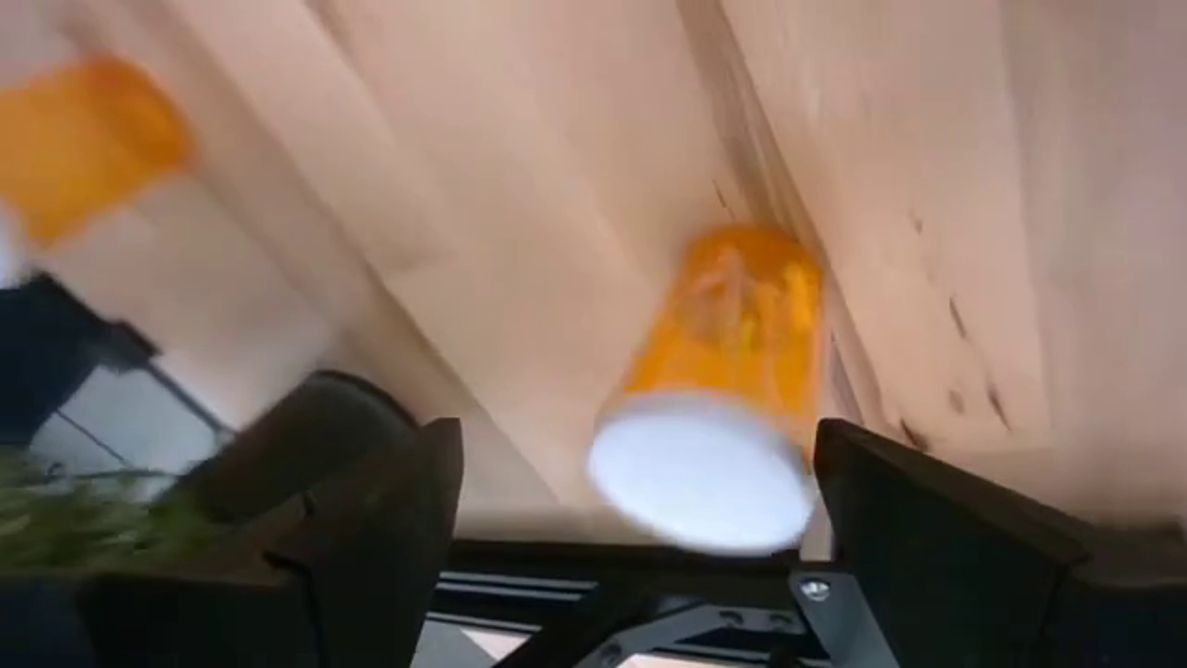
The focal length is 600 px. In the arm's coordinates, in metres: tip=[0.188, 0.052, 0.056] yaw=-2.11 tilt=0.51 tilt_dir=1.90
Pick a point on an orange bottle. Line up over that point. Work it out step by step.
Orange bottle: at (713, 381)
Going straight down, the gripper lands at: (646, 439)
Error right in the picture ~ 0.009 m
Error up in the picture ~ 0.011 m
Picture right, in the arm's axes = (cos(yaw), sin(yaw)) = (cos(-2.11), sin(-2.11)) = (-0.513, -0.858)
Picture up, in the arm's axes = (-sin(yaw), cos(yaw)) = (0.858, -0.513)
Move = error right * picture right + error up * picture up = 0.009 * (-0.513, -0.858) + 0.011 * (0.858, -0.513) = (0.005, -0.013) m
Target = tip + move = (0.188, 0.052) + (0.005, -0.013) = (0.193, 0.039) m
Length of the move = sqrt(0.005**2 + (-0.013)**2) = 0.014 m
Lined up before the move (within 0.02 m)? 0.014 < 0.02, so yes
